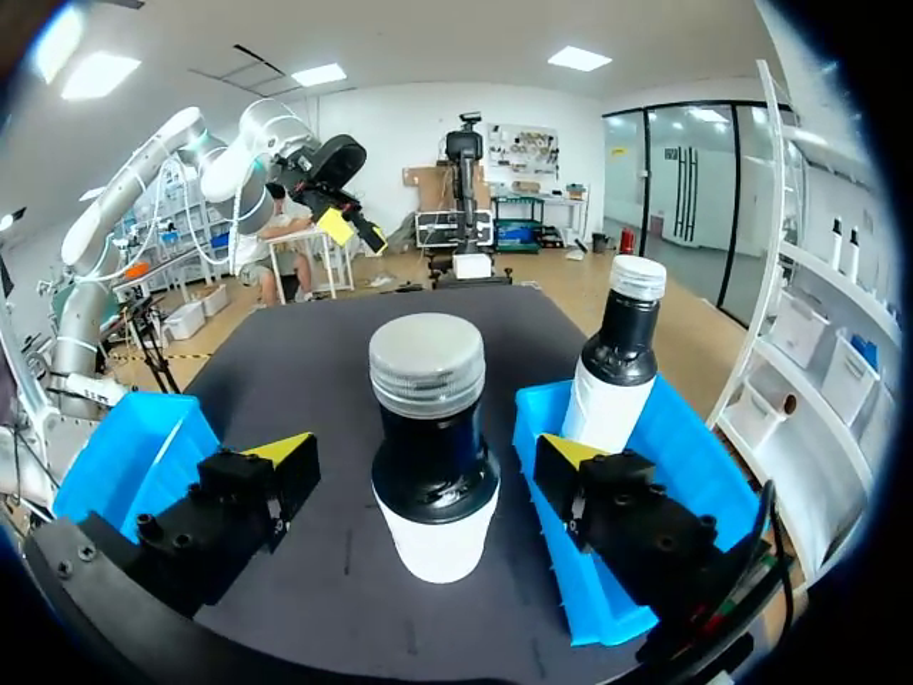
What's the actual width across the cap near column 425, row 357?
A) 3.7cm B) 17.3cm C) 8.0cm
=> A
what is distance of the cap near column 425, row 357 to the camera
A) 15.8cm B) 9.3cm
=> B
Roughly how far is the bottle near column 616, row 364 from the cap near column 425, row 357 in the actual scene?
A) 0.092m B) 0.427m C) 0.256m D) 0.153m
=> D
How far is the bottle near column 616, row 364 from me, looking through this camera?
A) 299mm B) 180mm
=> B
